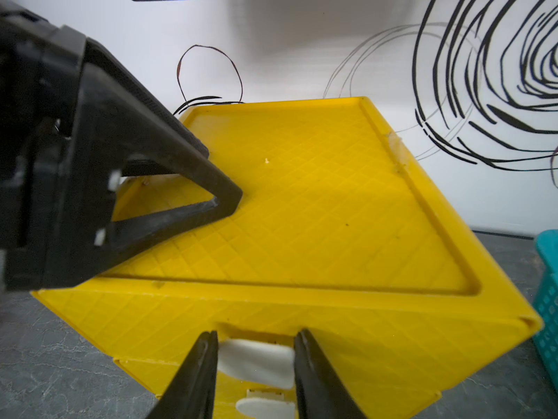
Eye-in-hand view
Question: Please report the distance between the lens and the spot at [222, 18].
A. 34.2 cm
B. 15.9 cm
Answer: A.

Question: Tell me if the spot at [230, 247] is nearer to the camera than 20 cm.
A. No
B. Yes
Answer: B.

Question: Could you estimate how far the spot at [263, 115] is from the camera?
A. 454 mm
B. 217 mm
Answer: B.

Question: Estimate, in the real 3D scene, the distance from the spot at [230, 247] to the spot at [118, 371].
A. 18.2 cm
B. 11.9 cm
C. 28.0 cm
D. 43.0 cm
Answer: C.

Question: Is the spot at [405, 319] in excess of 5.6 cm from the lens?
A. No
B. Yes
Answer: B.

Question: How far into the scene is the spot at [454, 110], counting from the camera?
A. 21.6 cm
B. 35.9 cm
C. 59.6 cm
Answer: B.

